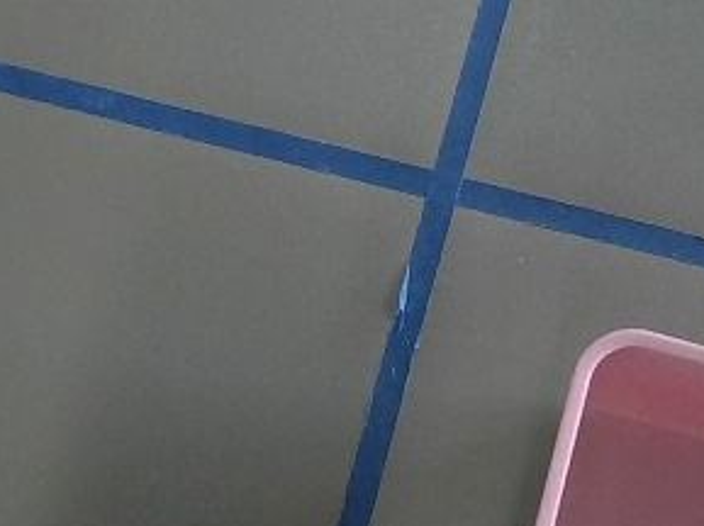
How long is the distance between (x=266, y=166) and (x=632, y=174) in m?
0.125

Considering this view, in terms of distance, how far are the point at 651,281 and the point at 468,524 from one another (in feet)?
0.329

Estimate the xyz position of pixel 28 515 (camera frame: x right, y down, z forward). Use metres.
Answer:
(-0.101, 0.079, 0.374)

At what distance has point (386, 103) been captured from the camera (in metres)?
0.390

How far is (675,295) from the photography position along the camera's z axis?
36.9cm

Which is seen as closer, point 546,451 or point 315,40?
point 546,451

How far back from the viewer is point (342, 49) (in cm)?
39.5

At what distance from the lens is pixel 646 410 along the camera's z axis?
35.3cm

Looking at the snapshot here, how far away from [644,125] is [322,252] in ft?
0.390

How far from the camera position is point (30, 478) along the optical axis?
0.376 m

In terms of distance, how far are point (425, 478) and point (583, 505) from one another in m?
0.052

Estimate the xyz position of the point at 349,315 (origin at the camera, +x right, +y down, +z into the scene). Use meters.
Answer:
(-0.001, 0.017, 0.377)

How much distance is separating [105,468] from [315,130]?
5.10 inches

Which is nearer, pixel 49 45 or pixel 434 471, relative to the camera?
pixel 434 471

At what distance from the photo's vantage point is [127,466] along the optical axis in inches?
14.74

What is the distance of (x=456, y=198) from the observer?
1.253ft

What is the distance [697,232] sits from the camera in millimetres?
373

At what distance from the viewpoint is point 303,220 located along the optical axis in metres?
0.385

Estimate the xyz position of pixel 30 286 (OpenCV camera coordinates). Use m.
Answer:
(-0.105, 0.007, 0.388)

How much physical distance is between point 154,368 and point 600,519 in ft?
0.500
